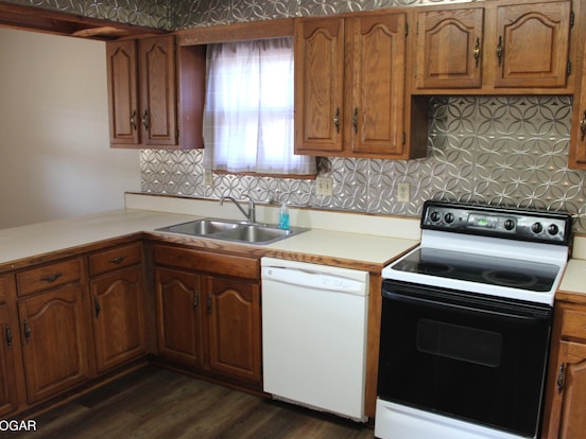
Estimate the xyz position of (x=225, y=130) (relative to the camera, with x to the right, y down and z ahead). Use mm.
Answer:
(-431, -567, 3630)

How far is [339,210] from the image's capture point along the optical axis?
332 cm

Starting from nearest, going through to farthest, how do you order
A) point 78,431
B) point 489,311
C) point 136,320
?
point 489,311 → point 78,431 → point 136,320

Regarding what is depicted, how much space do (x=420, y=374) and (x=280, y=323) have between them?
2.42 feet

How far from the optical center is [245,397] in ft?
10.2

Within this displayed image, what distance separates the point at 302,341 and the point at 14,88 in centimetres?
397

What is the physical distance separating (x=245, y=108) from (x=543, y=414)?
7.63 feet

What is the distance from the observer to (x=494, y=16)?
2.49 m

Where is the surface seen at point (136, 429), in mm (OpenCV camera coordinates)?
(-765, 1029, 2775)

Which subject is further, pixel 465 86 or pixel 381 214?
pixel 381 214

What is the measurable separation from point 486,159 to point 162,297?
1958 millimetres

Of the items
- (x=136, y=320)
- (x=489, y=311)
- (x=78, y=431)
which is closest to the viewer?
(x=489, y=311)

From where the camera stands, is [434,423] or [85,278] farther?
[85,278]

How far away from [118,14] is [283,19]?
0.94 meters

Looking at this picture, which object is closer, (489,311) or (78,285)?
(489,311)

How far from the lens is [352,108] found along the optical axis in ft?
9.50

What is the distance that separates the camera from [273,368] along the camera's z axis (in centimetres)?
293

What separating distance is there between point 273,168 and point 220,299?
89cm

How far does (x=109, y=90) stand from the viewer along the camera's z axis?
12.3ft

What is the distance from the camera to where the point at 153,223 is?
11.7 ft

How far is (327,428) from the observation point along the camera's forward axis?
2.79 metres

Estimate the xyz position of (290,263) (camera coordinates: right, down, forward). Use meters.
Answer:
(-0.01, 0.22, 2.78)

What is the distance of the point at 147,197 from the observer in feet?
13.4
